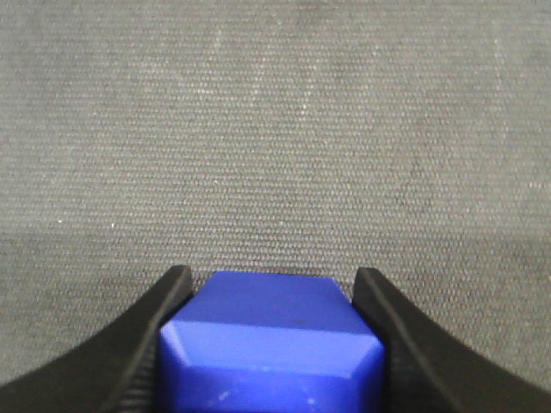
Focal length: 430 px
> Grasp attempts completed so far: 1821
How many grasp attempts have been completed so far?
So far, 1821 grasp attempts have been completed.
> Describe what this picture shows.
A close-up from a gripper camera shows a bright blue object between two dark gripper fingers, in front of a grey woven surface.
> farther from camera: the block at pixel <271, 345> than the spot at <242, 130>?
No.
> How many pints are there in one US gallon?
8 pints
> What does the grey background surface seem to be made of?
Woven fabric
